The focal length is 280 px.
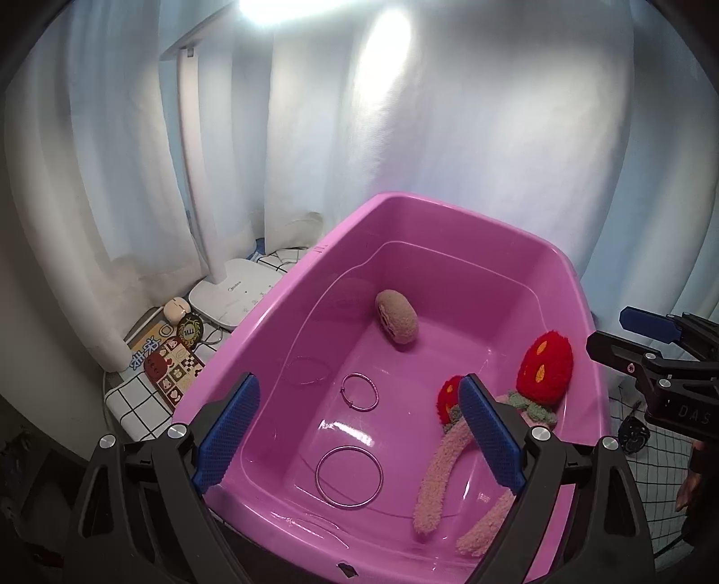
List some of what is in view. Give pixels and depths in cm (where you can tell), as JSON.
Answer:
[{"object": "large ring", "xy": [349, 476]}, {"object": "small ring", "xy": [361, 392]}, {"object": "fuzzy headband", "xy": [443, 472], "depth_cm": 24.6}, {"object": "tub", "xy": [288, 297], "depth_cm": 18.2}, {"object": "tan scrunchie", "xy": [398, 317], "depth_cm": 35.6}]

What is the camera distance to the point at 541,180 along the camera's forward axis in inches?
10.01

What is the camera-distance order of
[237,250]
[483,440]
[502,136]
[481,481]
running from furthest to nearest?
1. [237,250]
2. [502,136]
3. [481,481]
4. [483,440]

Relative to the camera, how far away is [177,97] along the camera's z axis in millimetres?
207

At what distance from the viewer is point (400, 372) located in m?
0.351

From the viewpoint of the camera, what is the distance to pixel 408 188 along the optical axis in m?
0.342

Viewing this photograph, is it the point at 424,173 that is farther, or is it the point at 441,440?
the point at 424,173

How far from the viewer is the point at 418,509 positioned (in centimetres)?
21.0

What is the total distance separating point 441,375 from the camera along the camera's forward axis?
0.351 meters

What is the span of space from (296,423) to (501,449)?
221mm

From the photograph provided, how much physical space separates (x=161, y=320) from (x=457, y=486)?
49.2 centimetres

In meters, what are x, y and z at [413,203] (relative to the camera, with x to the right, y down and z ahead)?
(0.065, -0.117, 0.320)

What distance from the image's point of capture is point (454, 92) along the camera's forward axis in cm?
25.7

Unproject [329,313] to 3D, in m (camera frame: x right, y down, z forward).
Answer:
(-0.029, 0.013, 0.257)

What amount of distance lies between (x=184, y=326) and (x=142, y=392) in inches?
5.00

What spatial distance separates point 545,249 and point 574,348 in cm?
14.3

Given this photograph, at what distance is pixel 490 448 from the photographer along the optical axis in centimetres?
7.7

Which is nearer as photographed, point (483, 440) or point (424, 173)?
point (483, 440)
